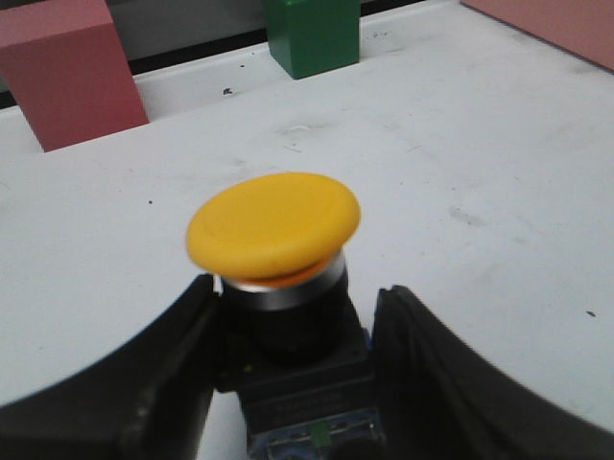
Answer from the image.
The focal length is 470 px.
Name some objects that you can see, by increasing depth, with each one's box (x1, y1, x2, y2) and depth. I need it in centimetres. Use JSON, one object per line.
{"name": "green block", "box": [309, 421, 332, 448], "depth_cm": 11.4}
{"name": "red block", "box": [0, 0, 148, 151], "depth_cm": 24.2}
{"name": "green block", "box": [265, 0, 360, 79], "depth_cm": 29.2}

